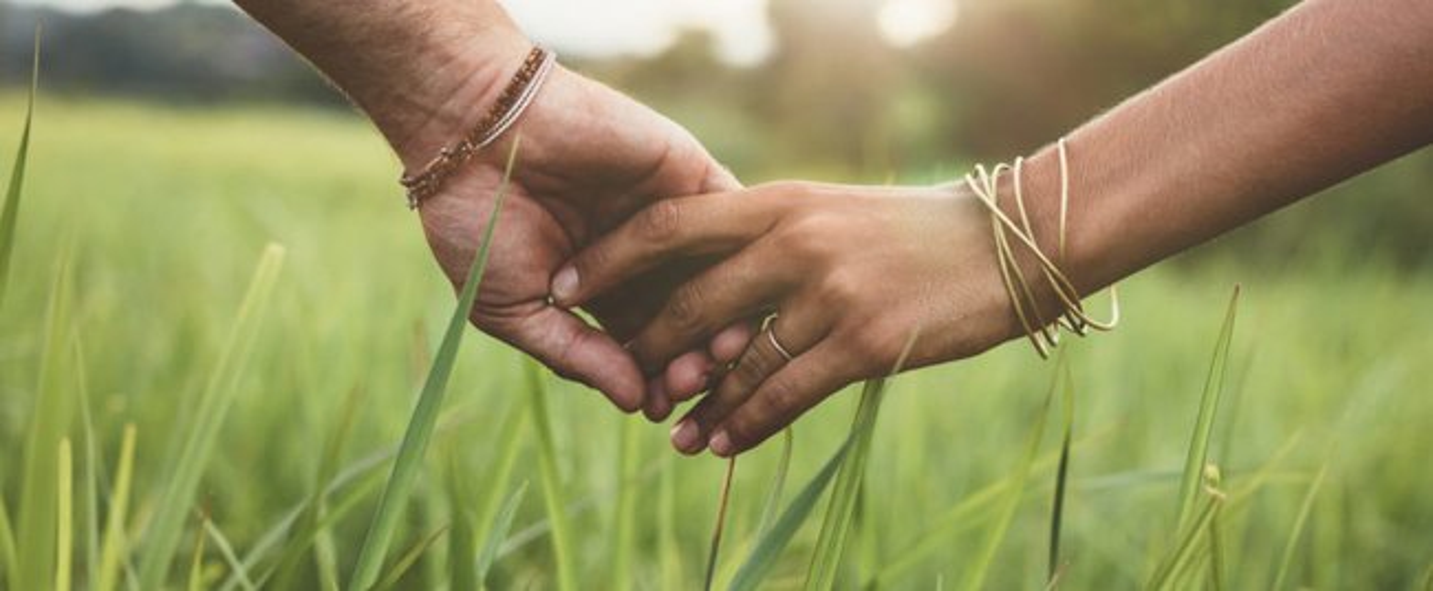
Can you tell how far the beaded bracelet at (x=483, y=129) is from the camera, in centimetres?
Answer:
It's roughly 72.2 cm from the lens.
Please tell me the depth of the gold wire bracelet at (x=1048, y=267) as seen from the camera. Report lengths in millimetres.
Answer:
It's about 682 mm away.
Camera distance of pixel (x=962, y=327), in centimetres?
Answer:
69.9 cm.
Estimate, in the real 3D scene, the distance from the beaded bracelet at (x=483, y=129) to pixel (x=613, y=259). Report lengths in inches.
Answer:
My estimate is 2.8 in.
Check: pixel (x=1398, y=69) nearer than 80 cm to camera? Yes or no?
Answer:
yes
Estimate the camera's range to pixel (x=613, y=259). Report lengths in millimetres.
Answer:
Roughly 738 mm.
